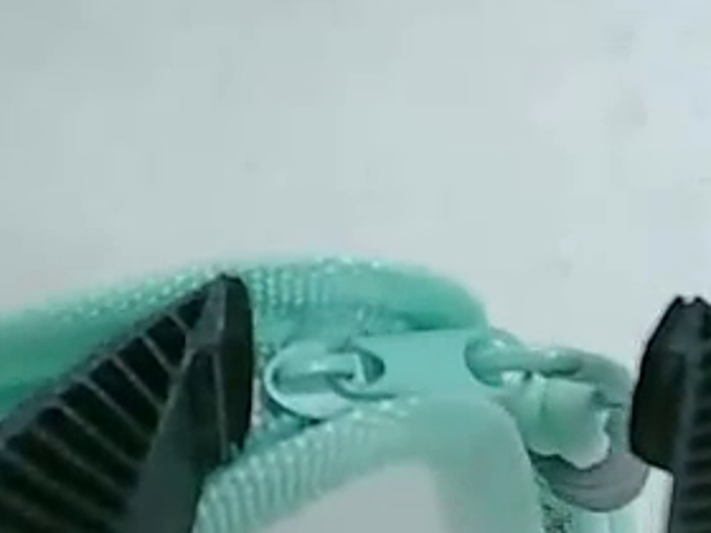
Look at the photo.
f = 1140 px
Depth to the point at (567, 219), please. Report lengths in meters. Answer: 0.331 meters
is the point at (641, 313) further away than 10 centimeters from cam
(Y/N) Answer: Y
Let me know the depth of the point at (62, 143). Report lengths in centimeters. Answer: 37.1 centimeters
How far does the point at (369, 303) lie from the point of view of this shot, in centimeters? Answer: 15.4 centimeters
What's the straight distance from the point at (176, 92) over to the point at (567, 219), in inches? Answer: 5.2 inches
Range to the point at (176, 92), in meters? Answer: 0.370 meters
